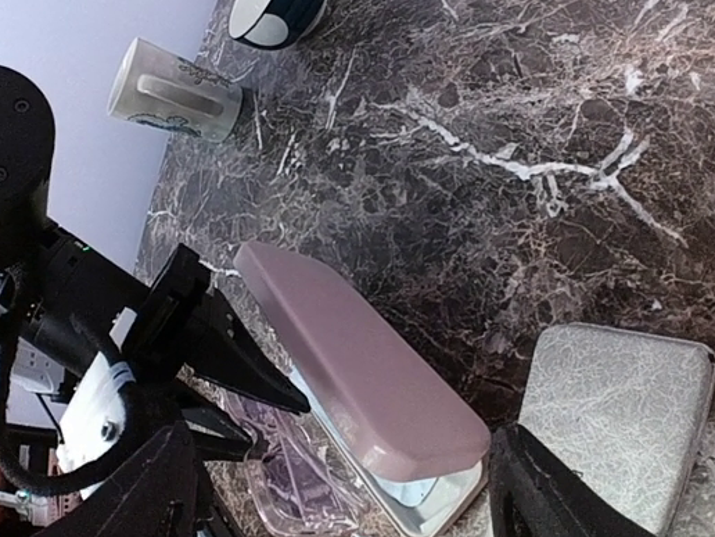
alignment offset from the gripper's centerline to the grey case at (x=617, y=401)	Right 9.1 centimetres, then down 2.6 centimetres
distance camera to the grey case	13.0 centimetres
